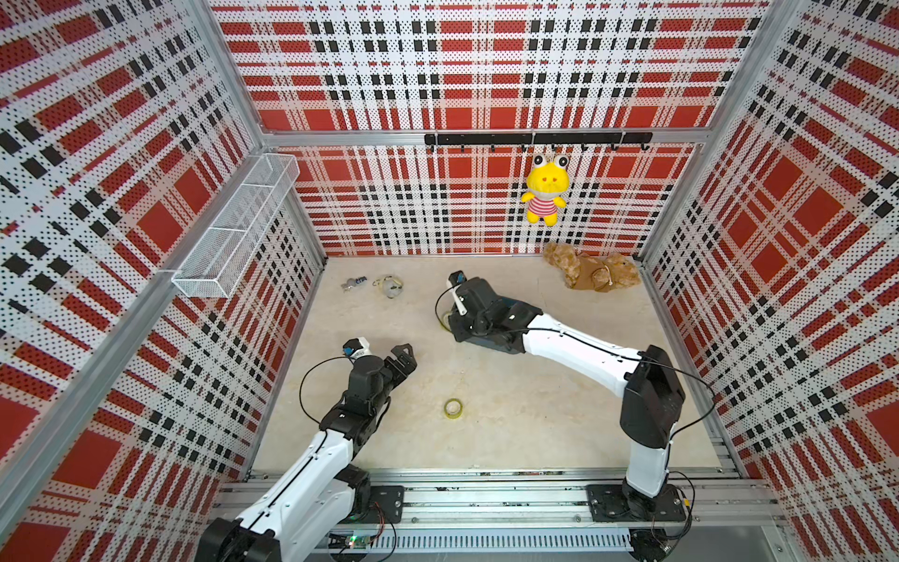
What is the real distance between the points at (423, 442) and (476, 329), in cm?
35.6
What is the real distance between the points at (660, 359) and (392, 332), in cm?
75.7
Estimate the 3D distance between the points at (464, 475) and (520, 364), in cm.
32.6
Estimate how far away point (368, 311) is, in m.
1.10
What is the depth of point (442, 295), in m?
0.68
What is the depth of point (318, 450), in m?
0.54
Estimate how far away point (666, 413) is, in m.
0.49
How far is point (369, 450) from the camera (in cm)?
83.0
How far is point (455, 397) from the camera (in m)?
0.92
